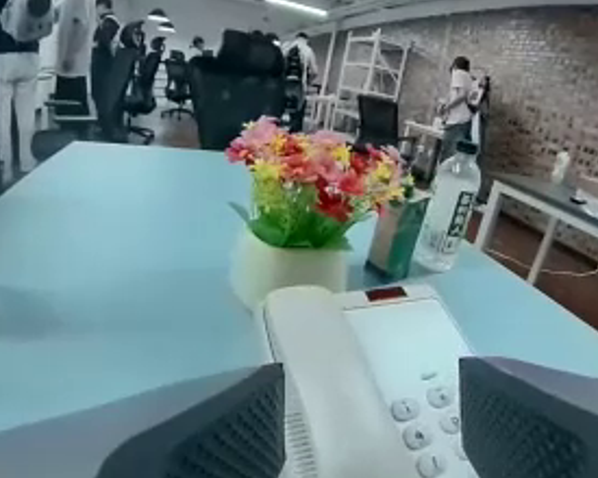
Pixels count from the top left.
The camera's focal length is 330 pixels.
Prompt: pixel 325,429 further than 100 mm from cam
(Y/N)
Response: Y

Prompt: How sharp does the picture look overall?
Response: The picture looks rather soft and a little blurry, without much fine detail.

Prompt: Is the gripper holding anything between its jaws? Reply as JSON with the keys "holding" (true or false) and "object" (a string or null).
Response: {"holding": false, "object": null}

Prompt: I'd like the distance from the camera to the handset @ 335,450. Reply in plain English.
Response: Looking through the camera, the handset @ 335,450 is about 153 mm away.

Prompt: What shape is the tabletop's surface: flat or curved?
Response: Flat

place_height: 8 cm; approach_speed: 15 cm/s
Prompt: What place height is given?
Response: The place height given is 8 cm.

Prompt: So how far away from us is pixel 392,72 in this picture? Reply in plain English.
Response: The range from the camera to pixel 392,72 is 4587 mm.

